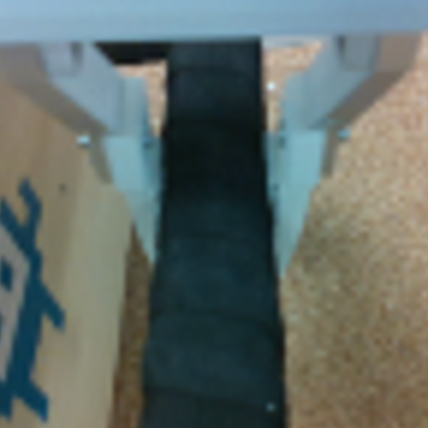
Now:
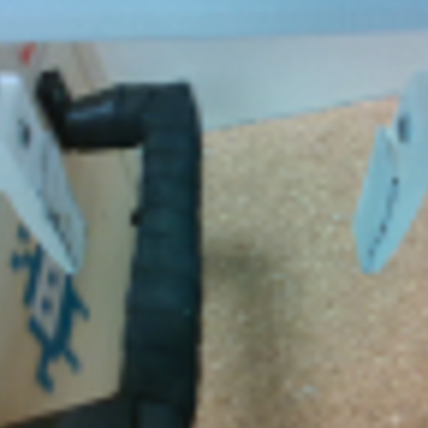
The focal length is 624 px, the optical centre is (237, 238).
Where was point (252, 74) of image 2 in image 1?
out of view
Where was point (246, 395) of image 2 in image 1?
out of view
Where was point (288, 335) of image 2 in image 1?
out of view
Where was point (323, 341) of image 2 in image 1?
out of view
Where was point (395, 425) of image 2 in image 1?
out of view
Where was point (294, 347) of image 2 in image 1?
out of view
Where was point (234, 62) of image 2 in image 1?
out of view
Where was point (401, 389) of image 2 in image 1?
out of view
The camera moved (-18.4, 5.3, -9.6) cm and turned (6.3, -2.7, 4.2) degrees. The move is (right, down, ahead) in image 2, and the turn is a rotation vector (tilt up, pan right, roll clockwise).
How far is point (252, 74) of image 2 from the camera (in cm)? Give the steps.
Same point in image 1: out of view, so can't triangulate
Depth by eye ≈ 53.3 cm
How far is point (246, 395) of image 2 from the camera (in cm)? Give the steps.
Same point in image 1: out of view, so can't triangulate
Depth by eye ≈ 37.4 cm
